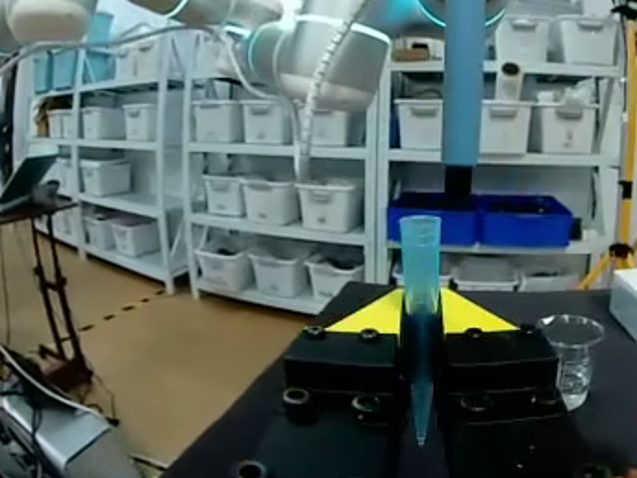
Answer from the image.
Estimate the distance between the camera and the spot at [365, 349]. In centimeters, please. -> 8.9 cm
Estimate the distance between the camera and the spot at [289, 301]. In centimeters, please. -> 219.5 cm
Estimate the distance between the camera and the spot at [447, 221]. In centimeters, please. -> 166.9 cm
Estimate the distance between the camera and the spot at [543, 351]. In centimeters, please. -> 7.6 cm
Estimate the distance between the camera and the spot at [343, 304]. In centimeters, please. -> 60.9 cm
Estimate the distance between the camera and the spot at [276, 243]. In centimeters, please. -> 240.2 cm
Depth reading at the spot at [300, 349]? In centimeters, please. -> 9.0 cm
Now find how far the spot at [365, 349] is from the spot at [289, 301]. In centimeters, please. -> 213.9 cm
